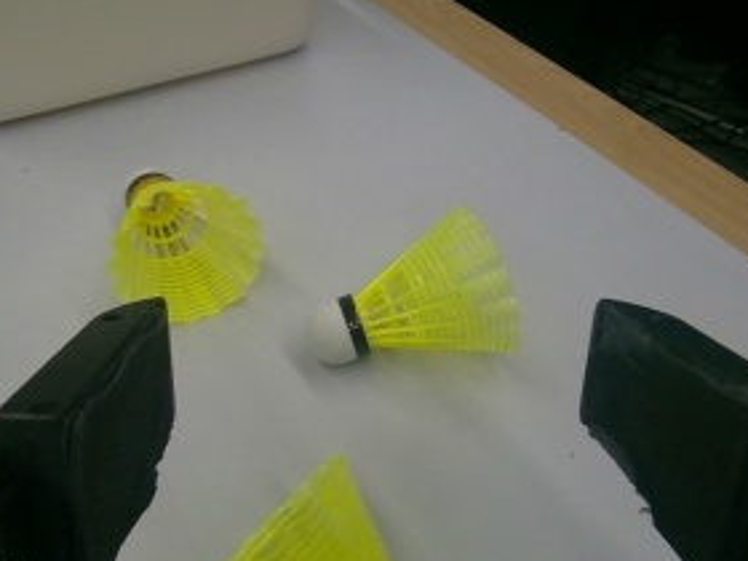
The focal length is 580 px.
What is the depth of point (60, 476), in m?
0.064
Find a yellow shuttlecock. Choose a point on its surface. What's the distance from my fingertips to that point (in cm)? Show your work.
Where the fingertips would meet: at (373, 327), depth ≈ 11.2 cm
Yellow shuttlecock: at (188, 236), depth ≈ 25.9 cm
Ahead = object depth − fingertip depth = 25.9 − 11.2 = 14.7 cm
Right of the fingertips ≈ -7.1 cm
Down from the fingertips ≈ -3.2 cm
Straight-line distance = √(ahead² + right² + down²) = √(14.7² + (-7.1)² + (-3.2)²) = 16.6 cm
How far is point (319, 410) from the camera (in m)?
0.234
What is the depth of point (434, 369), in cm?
25.1
